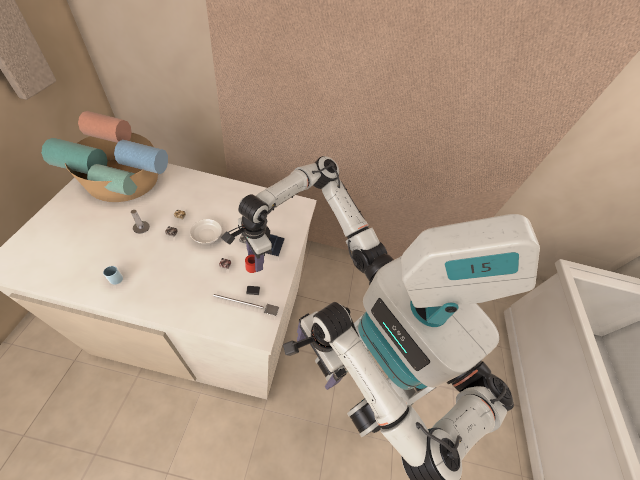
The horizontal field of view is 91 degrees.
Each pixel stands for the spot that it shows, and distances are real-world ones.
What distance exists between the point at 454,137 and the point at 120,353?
1870mm

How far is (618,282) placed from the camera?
1.756 meters

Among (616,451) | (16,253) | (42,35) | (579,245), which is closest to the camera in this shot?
(16,253)

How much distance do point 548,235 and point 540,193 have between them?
407 mm

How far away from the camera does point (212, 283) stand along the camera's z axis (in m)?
1.135

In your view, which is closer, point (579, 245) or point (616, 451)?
point (616, 451)

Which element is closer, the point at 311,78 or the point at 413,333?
the point at 413,333

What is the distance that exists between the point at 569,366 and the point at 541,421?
1.144 ft

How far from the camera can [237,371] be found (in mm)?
1346

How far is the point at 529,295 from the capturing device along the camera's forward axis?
2007 mm

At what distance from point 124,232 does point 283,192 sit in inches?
29.26

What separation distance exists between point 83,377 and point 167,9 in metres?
1.898

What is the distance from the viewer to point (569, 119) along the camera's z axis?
131.9cm

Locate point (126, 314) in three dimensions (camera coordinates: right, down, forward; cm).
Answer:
(-63.3, 24.4, 102.6)

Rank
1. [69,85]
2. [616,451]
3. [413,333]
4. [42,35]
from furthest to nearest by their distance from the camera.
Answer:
[69,85] → [42,35] → [616,451] → [413,333]

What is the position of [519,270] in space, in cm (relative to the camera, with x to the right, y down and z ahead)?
(37.7, 5.8, 59.2)

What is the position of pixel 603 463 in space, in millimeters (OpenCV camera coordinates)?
(1186, 935, 1312)

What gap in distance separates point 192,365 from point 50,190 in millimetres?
1284

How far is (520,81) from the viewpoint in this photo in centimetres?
124.7

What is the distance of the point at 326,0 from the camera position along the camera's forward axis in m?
1.170

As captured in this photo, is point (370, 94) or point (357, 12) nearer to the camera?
point (357, 12)

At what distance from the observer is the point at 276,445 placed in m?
1.578

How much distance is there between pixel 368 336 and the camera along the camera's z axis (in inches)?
40.75
